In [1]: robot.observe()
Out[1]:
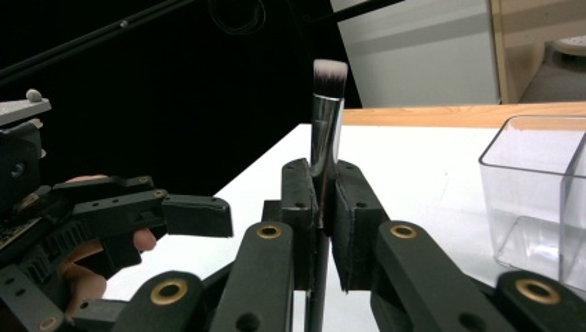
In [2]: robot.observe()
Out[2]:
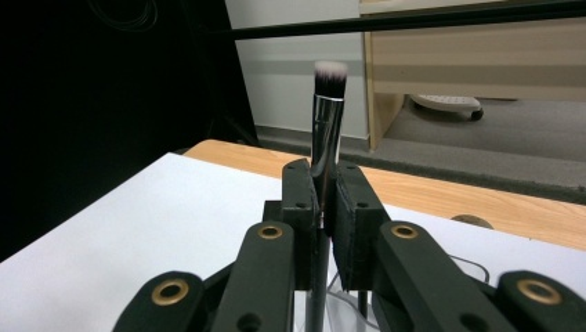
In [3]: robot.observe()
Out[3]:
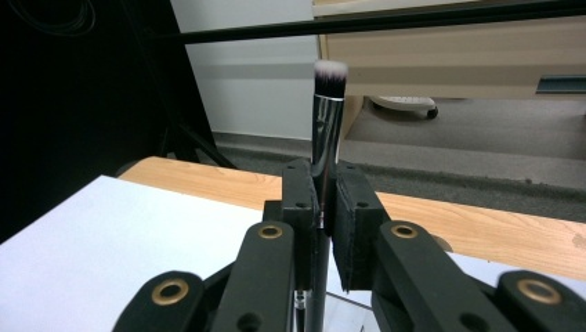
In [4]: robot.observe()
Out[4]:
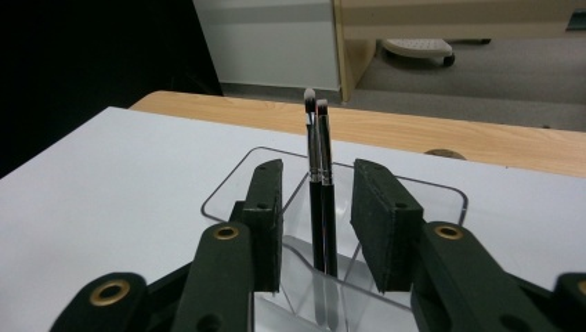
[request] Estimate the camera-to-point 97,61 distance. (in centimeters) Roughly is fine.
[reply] approx. 126 centimetres
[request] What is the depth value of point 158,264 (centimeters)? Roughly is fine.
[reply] approx. 27 centimetres
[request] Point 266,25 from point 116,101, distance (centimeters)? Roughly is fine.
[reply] approx. 78 centimetres
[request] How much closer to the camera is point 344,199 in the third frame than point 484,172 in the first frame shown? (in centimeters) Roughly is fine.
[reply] 11 centimetres
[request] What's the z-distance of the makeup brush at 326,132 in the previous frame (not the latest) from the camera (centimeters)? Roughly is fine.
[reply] approx. 9 centimetres
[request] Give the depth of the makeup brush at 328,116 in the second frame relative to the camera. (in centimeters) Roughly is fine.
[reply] approx. 9 centimetres
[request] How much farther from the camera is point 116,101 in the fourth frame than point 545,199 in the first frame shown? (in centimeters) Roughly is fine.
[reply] 119 centimetres
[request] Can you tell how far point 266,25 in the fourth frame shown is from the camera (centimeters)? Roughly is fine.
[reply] approx. 144 centimetres
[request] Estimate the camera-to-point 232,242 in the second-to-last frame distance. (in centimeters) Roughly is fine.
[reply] approx. 36 centimetres
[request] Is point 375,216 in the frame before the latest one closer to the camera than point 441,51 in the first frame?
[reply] yes
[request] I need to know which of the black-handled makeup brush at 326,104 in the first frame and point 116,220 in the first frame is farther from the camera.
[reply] point 116,220 in the first frame
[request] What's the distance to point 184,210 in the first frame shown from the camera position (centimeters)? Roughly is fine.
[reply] approx. 17 centimetres
